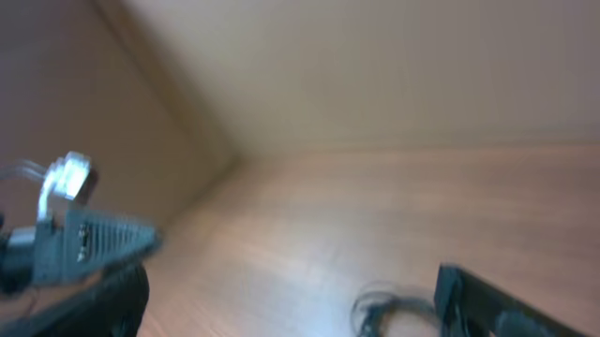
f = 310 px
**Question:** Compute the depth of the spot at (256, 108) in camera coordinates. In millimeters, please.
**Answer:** That's 927 mm.

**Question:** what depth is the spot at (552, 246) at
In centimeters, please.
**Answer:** It's 38.4 cm away.

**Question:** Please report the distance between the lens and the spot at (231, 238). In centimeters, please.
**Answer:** That's 74.4 cm.

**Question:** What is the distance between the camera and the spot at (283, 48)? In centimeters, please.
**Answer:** Looks like 71.8 cm.

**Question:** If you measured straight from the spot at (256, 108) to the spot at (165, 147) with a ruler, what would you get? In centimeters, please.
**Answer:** I'd say 33.3 cm.

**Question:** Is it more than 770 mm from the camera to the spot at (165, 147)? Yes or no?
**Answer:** yes

